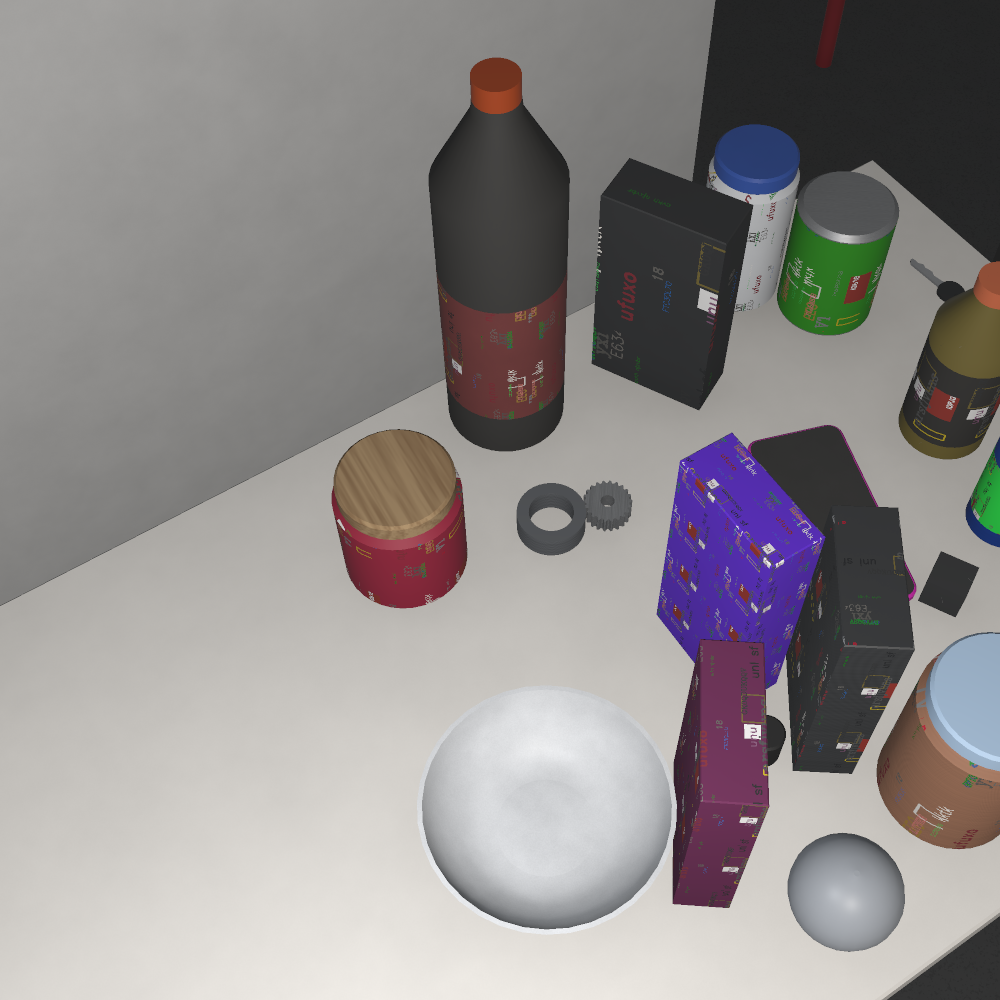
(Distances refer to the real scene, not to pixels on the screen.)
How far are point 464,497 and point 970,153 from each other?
5.240ft

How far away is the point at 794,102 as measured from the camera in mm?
2327

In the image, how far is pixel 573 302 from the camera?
59.66 inches

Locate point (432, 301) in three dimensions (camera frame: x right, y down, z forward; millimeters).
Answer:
(-68, -200, 1373)

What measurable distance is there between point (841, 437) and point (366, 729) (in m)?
0.409

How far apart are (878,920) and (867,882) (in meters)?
0.022

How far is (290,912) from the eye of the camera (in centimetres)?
82.9

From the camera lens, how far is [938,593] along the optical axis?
0.919m

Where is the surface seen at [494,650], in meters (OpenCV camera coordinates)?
(-0.004, 0.102, 0.924)

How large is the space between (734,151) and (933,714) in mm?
441

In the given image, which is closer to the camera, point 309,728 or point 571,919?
point 571,919

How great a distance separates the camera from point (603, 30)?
4.030 ft

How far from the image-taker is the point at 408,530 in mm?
861

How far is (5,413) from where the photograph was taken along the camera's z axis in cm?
115.8

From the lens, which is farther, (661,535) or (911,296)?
(911,296)

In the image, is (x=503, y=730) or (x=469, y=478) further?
(x=469, y=478)

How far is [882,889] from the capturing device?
76.6cm

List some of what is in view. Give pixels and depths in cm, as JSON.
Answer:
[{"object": "jar", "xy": [771, 190], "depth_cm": 97.4}, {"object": "box", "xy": [720, 772], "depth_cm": 69.1}]
